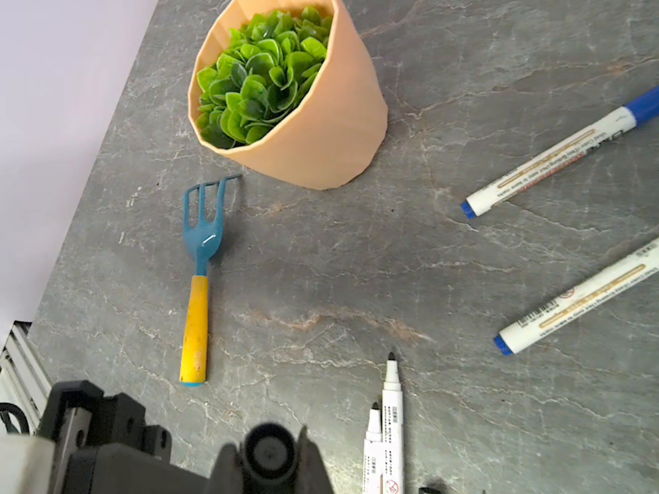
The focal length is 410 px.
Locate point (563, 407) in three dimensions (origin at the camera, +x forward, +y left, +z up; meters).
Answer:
(0.263, -0.131, -0.086)

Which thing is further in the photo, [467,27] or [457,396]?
[467,27]

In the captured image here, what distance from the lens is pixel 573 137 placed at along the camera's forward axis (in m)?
0.28

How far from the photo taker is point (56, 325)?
57.3 centimetres

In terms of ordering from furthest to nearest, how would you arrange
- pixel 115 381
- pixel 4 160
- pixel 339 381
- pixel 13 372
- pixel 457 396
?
pixel 13 372, pixel 4 160, pixel 115 381, pixel 339 381, pixel 457 396

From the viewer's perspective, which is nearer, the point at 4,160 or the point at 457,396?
the point at 457,396

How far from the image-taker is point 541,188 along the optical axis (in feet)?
0.96

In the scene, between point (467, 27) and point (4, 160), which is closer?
point (467, 27)

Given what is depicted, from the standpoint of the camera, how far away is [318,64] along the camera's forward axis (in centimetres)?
27.4

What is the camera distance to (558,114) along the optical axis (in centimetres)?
29.8

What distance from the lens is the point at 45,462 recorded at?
0.296 feet

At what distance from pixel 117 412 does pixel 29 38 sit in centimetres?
62.1

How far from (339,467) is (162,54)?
577mm

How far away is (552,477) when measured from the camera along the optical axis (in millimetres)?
259

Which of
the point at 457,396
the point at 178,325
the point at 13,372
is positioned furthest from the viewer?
the point at 13,372

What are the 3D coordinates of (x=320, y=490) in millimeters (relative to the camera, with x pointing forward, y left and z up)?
(76, 2, -41)

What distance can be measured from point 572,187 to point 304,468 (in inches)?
10.54

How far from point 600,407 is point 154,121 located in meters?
0.56

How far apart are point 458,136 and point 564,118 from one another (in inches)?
2.56

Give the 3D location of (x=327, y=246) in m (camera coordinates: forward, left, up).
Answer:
(0.364, 0.005, 0.001)

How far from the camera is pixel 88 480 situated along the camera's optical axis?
0.437 feet

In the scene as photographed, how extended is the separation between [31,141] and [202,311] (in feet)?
1.42

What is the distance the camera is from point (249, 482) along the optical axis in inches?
3.26
